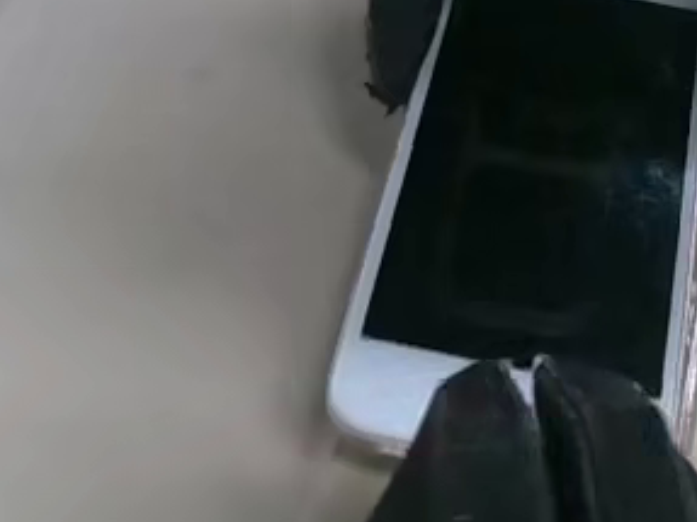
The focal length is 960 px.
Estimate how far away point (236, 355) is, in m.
0.159
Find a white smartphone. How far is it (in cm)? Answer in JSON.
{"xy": [535, 219], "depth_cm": 16.1}
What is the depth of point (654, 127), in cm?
17.0
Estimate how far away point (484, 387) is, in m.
0.083
